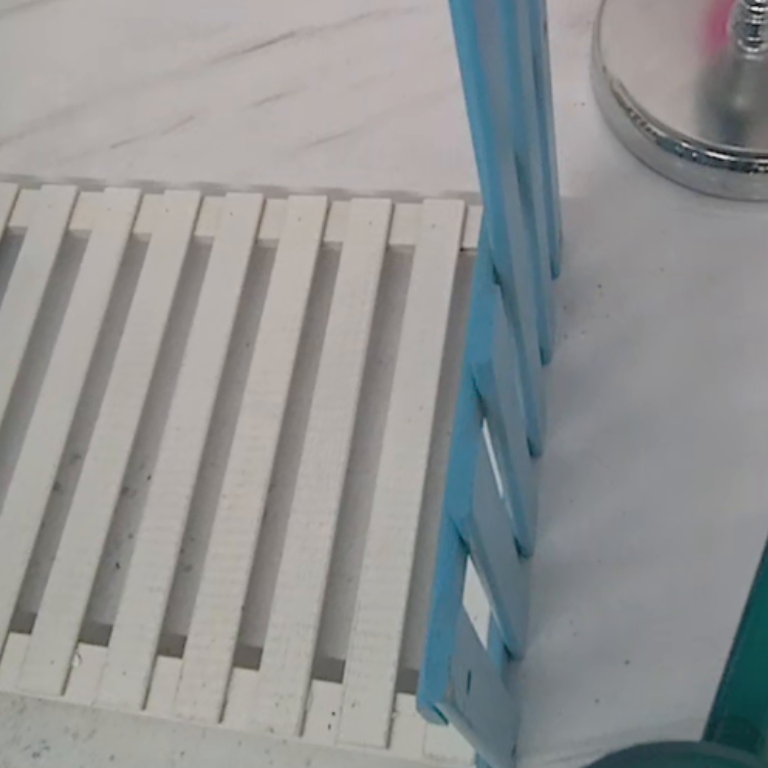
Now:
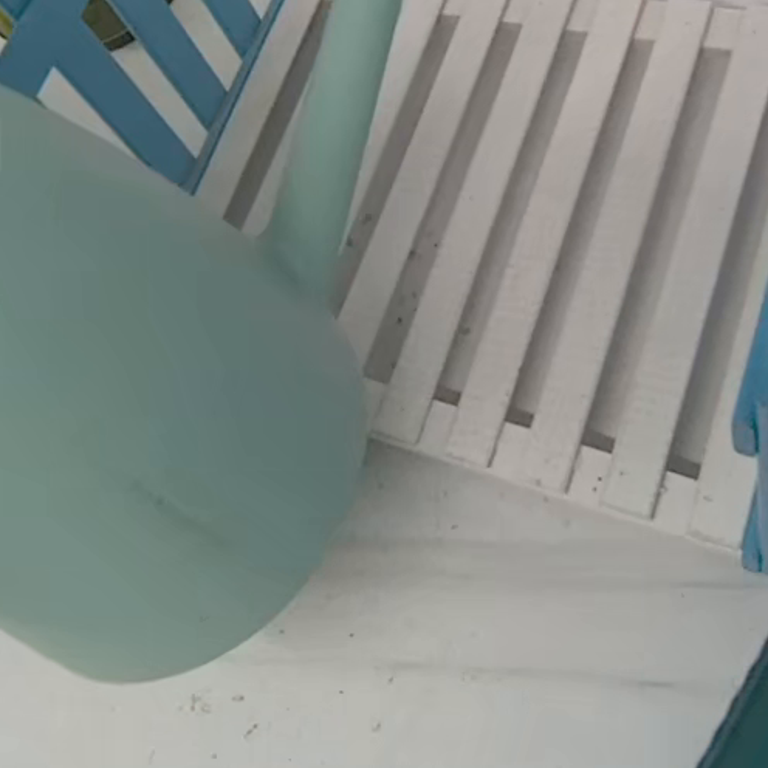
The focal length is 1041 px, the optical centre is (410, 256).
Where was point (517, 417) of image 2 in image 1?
[245, 658]
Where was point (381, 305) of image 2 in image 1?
[93, 556]
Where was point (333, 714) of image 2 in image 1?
out of view
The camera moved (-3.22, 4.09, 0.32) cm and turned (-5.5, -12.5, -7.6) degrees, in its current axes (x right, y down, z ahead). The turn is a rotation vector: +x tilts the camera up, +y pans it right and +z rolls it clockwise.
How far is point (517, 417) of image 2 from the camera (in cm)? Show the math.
Same point in image 1: (245, 658)
Lens distortion: small, but non-square pixels can throw off triangulation
Depth by eye ≈ 41.5 cm
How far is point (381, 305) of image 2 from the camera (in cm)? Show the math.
Same point in image 1: (93, 556)
Lens distortion: small, but non-square pixels can throw off triangulation
Depth by eye ≈ 45.2 cm
